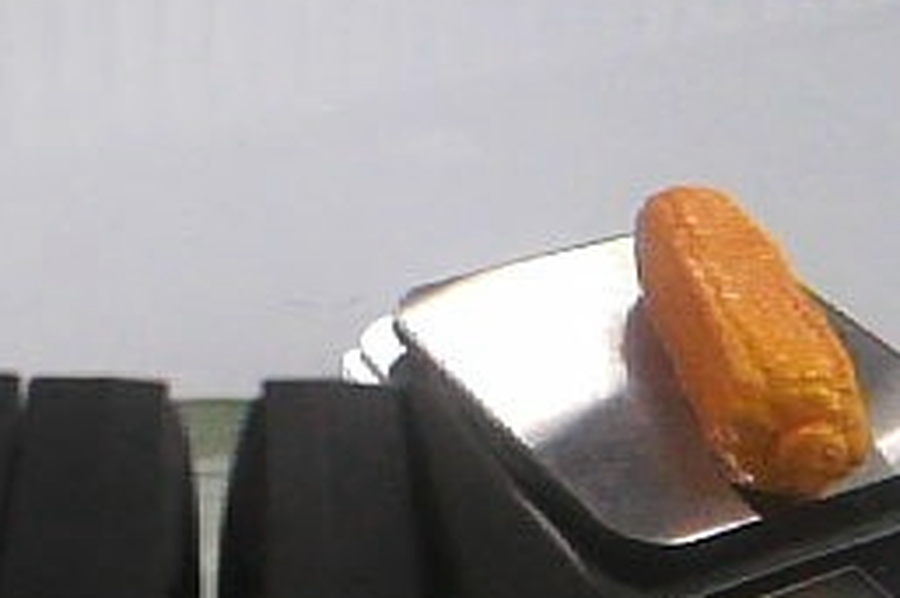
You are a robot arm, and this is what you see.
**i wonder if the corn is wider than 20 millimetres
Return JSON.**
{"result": true}

